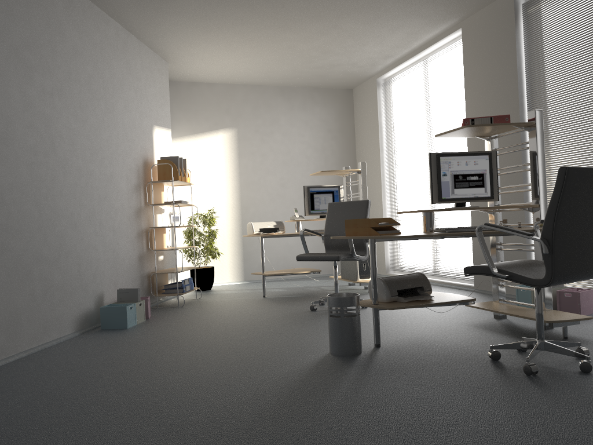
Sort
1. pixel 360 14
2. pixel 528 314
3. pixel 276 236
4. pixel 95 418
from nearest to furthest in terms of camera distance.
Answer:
pixel 95 418, pixel 528 314, pixel 360 14, pixel 276 236

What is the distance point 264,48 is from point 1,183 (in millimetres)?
3710

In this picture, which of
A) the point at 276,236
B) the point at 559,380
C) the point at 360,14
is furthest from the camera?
the point at 276,236

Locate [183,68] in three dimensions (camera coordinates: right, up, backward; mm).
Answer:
(-1515, 2058, -6872)

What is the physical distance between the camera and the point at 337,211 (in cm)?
529

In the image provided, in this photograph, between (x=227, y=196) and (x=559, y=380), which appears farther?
(x=227, y=196)

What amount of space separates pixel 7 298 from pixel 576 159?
4.61 metres

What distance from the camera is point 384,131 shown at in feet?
24.8

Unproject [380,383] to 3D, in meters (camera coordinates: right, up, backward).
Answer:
(0.43, -0.82, -2.61)

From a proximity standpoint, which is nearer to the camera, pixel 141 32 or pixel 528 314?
pixel 528 314

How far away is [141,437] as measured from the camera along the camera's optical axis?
207 centimetres

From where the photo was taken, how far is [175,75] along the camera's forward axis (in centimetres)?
716

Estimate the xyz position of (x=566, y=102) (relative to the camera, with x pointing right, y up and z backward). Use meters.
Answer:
(2.36, 1.05, -4.50)

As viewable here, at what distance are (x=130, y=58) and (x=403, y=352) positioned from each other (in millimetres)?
4247

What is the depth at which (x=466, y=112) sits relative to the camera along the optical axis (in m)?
5.68

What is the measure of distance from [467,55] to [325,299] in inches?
122

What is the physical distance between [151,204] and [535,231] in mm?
3897

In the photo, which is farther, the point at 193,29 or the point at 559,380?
the point at 193,29

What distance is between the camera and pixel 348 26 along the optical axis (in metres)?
5.69

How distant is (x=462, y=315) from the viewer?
4.32 m

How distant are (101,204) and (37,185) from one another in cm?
93

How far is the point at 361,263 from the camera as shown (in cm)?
599

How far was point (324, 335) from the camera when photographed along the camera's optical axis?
381cm
